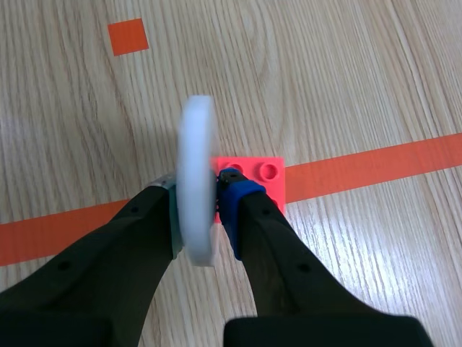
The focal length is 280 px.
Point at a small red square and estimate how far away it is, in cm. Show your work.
Location: (127, 35)
Edges: (110, 40), (145, 32)
Span in the image = sqrt((145 - 110)^2 + (40 - 32)^2) = 36 px
Actual span ≈ 2.0 cm
Depth = focal length * actual span / span in the image = 280 * 2.0 / 36 = 15.6 cm
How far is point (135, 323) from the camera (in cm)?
8.4
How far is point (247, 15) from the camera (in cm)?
17.7
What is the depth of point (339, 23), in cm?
18.6
